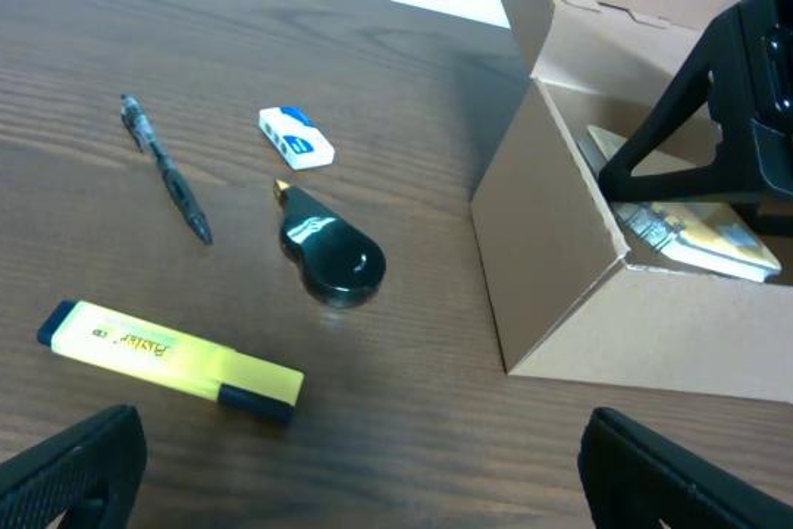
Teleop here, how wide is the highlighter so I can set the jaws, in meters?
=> ~0.022 m
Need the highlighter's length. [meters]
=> ~0.114 m
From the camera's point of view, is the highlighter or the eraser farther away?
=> the eraser
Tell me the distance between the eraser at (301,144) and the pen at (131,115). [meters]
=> ~0.112 m
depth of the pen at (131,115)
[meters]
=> ~0.309 m
